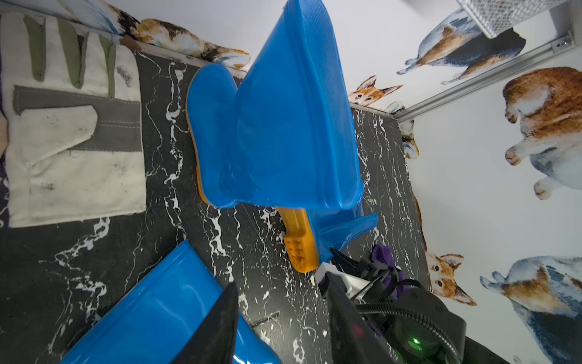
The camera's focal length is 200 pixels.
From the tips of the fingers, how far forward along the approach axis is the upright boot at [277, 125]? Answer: Around 121 mm to go.
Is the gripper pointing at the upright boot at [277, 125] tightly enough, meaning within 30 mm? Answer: Nope.
